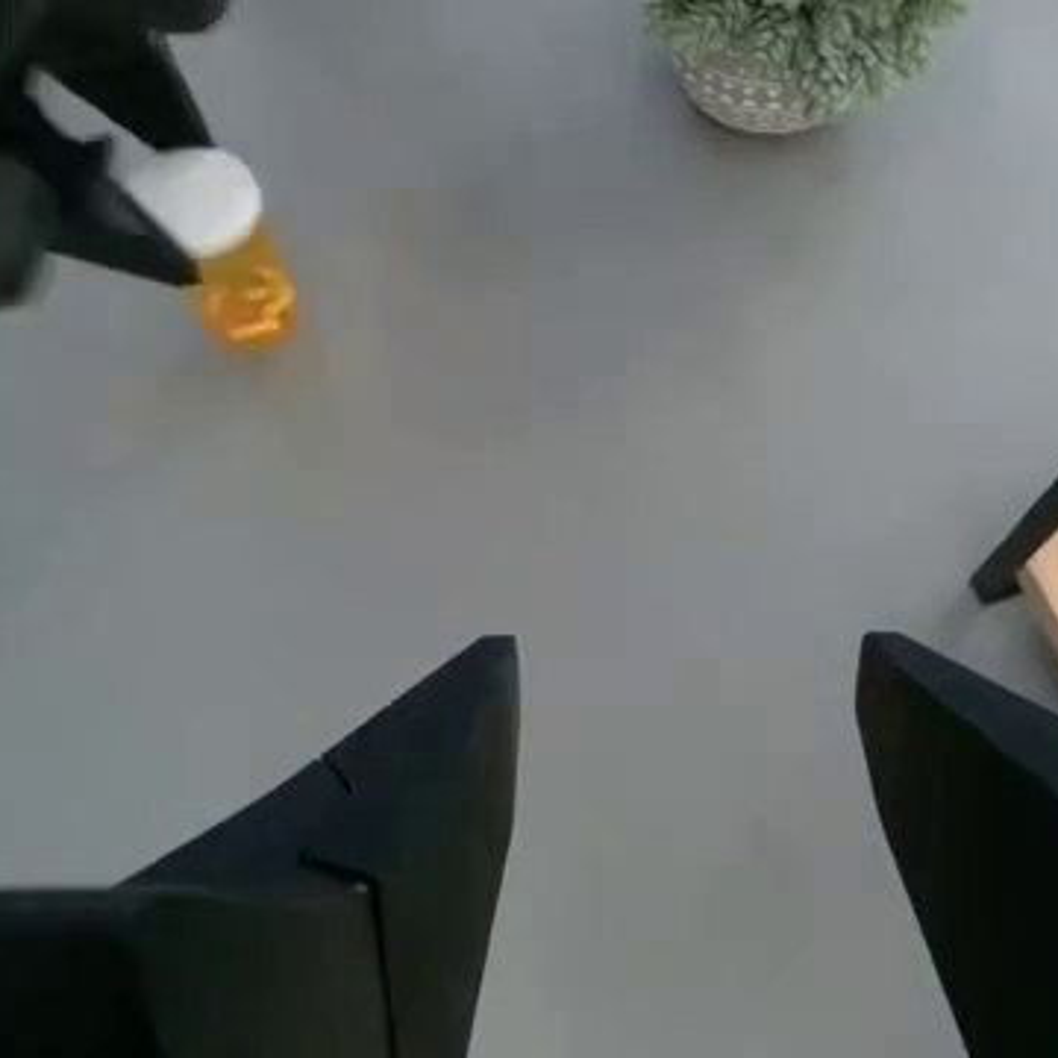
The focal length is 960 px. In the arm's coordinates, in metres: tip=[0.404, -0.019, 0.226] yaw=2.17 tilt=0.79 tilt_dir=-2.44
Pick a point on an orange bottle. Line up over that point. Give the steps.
Orange bottle: at (192, 186)
Going straight down, the gripper lands at: (715, 861)
Error right in the image ≈ -0.171 m
Error up in the image ≈ 0.214 m
Image right, in the arm's axes = (cos(yaw), sin(yaw)) = (cos(2.17), sin(2.17)) = (-0.564, 0.826)
Image up, in the arm's axes = (-sin(yaw), cos(yaw)) = (-0.826, -0.564)
Move = error right × image right + error up × image up = -0.171 × (-0.564, 0.826) + 0.214 × (-0.826, -0.564) = (-0.080, -0.262) m
Goal = tip + move = (0.404, -0.019) + (-0.080, -0.262) = (0.324, -0.281) m
Length of the move = √((-0.080)² + (-0.262)²) = 0.274 m
Lined up before moving (within 0.02 m)? 0.274 ≥ 0.02, so no
